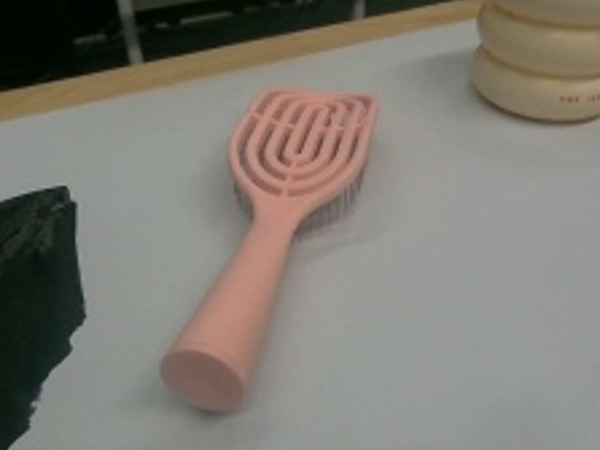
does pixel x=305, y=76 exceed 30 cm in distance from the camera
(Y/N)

Y

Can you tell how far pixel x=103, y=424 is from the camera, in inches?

8.7

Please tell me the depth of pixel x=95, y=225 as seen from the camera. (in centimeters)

31.3

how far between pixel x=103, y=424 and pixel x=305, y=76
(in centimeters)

30.4

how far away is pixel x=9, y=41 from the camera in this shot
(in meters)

1.758

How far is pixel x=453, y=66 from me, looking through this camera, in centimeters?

45.3

